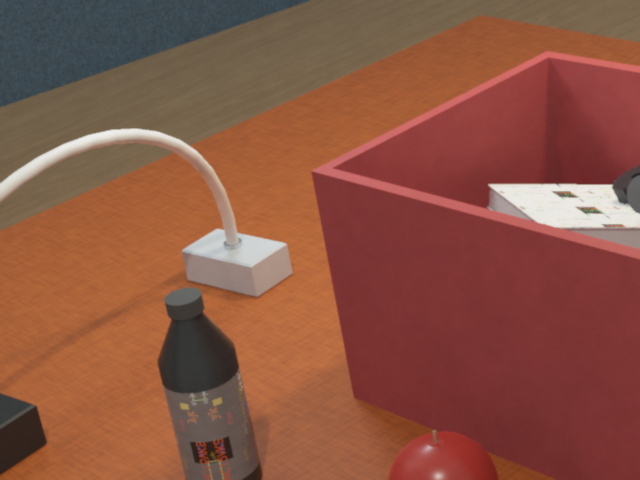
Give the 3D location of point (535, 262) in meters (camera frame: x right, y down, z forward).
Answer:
(0.158, 0.016, 1.222)

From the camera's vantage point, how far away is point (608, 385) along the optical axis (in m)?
1.216

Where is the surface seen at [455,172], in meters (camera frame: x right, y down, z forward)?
(0.121, -0.060, 1.485)

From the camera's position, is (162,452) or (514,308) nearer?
(514,308)

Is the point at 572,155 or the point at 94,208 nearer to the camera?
the point at 572,155

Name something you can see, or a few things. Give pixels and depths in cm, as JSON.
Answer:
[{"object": "bottle", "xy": [206, 394], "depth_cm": 131.9}]

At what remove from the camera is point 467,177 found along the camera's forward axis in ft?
4.913

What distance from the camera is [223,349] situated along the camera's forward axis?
1.323 meters

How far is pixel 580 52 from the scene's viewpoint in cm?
218.4

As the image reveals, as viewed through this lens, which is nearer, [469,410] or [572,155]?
[469,410]

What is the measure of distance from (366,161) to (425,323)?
6.01 inches

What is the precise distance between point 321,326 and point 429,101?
0.585 meters

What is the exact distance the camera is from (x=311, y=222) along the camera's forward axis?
72.32 inches

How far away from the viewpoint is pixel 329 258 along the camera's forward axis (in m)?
1.417

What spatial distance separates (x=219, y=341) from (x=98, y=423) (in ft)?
0.790

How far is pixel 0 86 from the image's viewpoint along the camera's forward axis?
191.88 inches

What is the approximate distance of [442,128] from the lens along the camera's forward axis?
146.2cm

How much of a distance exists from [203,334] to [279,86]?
132.18 inches
